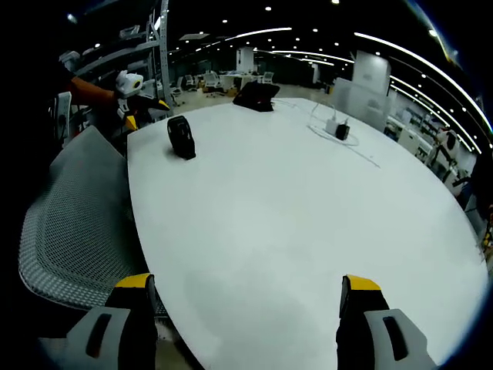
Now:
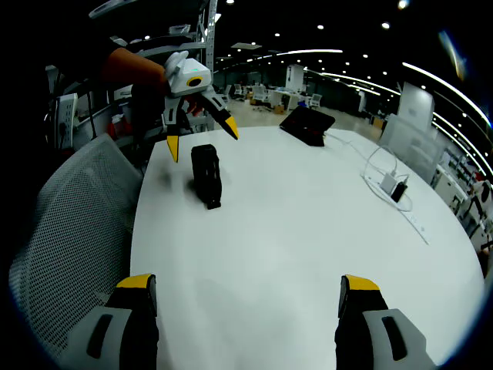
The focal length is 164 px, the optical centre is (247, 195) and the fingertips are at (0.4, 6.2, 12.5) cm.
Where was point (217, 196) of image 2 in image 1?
[192, 150]
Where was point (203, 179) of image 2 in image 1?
[179, 139]
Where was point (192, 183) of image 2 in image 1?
[170, 148]
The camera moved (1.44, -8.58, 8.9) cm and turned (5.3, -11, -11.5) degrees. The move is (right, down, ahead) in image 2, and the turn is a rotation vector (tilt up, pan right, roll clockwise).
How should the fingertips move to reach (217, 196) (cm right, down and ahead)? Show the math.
Same point in image 1: (192, 150)
Lens distortion: too large to triangulate
Depth by eye ≈ 27.7 cm
Right of the camera = (x - centre x) × depth / focal length = (217 - 247) × 27.7 / 164 = -5.1 cm
Down from the camera = (y - centre y) × depth / focal length = (196 - 195) × 27.7 / 164 = 0.2 cm
From the fingertips = (right, down, depth) - fingertips = (-5.1, 0.2, 27.7) - (0.4, 6.2, 12.5) = (-5.5, -6.0, 15.2) cm
Would the fingertips close on that exact spot? no
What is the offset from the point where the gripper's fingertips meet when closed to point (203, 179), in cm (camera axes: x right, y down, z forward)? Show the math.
Same point in image 1: (179, 139)
Lens distortion: too large to triangulate
Depth by eye ≈ 26.9 cm
Right of the camera ≈ -7.5 cm
Down from the camera ≈ -2.7 cm
From the fingertips = (right, down, depth) - fingertips = (-7.5, -2.7, 26.9) - (0.4, 6.2, 12.5) = (-7.9, -8.9, 14.4) cm
Would the fingertips close on that exact spot? no
